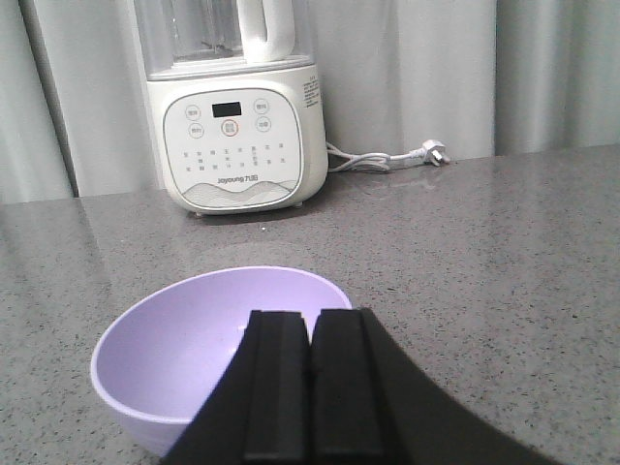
Measured from the camera, pixel <205, 152> is 52.4 cm away.
In terms of distance to the camera, between pixel <139, 174> and pixel <449, 308> the larger belongs to pixel <139, 174>.
From the lens, pixel <522, 195> is about 55.4 cm away.
The estimated depth of pixel <143, 121> from the camera is 71.9 cm.
Measured in 3D, the distance from pixel <205, 152> to pixel <139, 174> is 26.0 cm.
The direct distance between pixel <449, 308> and pixel <143, 121> works out to 54.8 cm.
The estimated distance from pixel <79, 186> to pixel <565, 87> is 73.6 cm.
